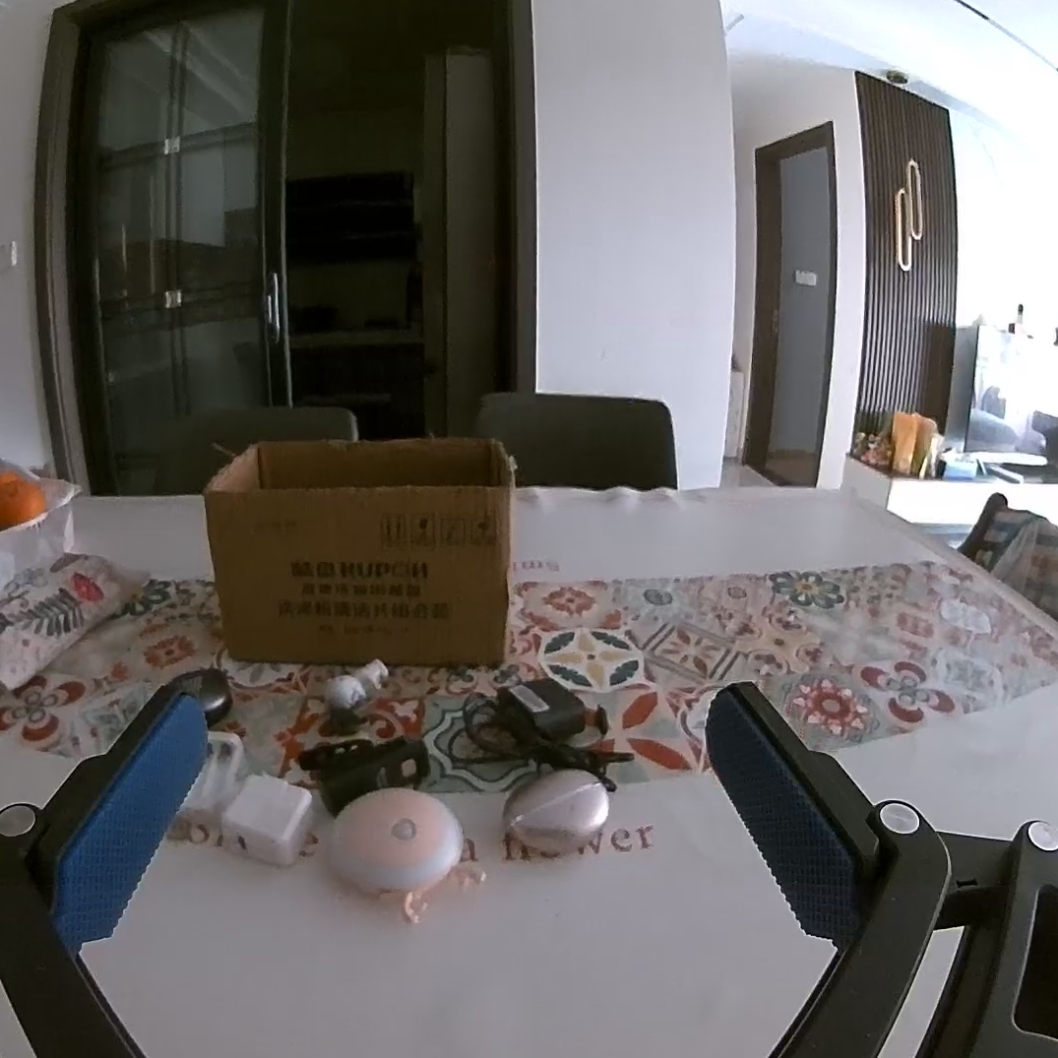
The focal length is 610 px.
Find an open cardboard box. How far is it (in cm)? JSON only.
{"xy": [362, 562], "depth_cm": 43.9}
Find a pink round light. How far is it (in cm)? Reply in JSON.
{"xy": [392, 840], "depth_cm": 27.8}
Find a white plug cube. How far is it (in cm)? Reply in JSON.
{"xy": [269, 818], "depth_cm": 29.2}
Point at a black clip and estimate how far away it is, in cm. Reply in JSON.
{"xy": [372, 764], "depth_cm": 34.0}
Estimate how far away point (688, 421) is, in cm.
171.5
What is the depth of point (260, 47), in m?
1.39
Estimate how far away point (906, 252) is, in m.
2.08
